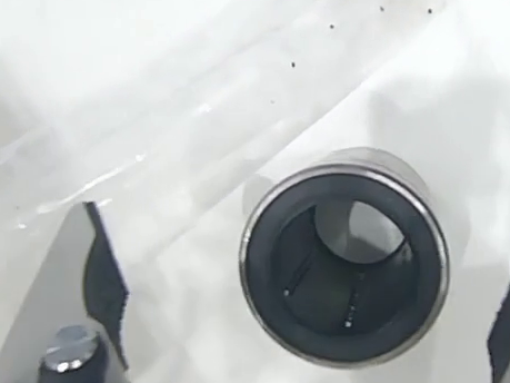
The short metal cylinder at [341, 306] is roughly 5.1 cm across.
